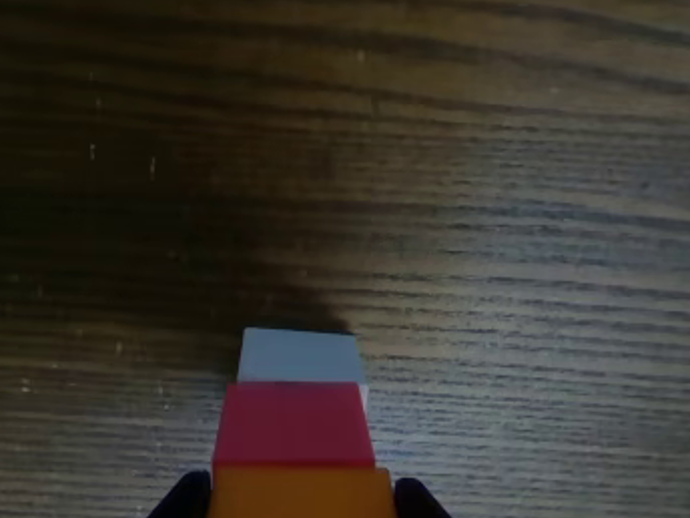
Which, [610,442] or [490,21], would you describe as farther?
[610,442]

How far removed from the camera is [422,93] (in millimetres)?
140

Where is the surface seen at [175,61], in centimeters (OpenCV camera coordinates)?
(-3.5, -4.1, 13.3)

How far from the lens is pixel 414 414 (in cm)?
15.8

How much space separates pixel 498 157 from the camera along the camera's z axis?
14.5 centimetres

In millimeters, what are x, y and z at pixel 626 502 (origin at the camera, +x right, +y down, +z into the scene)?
(72, 62, 170)

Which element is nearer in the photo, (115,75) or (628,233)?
(115,75)

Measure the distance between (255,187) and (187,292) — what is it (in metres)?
0.028

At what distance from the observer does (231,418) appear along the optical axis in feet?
0.366

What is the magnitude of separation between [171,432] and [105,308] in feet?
0.112

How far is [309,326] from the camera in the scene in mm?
149

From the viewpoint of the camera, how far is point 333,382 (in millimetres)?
124

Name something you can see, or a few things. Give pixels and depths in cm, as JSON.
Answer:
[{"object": "red cube", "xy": [295, 422], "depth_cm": 11.1}, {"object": "pale grey cube", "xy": [301, 354], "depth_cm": 14.2}]

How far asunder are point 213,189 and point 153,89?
24mm

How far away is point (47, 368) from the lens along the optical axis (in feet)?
0.477

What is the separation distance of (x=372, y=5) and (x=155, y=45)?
0.148ft

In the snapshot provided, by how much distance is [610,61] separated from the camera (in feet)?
0.467
